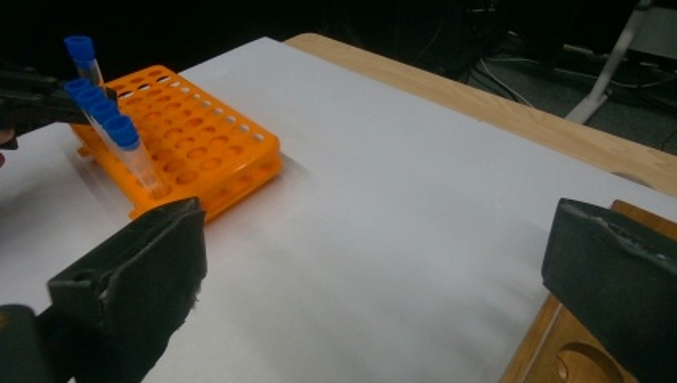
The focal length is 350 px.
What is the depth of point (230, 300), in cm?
25.2
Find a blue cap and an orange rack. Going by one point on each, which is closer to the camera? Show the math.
Blue cap: pixel (118, 125), depth ≈ 21.9 cm
Orange rack: pixel (213, 150), depth ≈ 30.2 cm
Depths: 21.9 < 30.2
Closer: blue cap
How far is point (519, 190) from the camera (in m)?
0.312
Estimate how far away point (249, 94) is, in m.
0.460
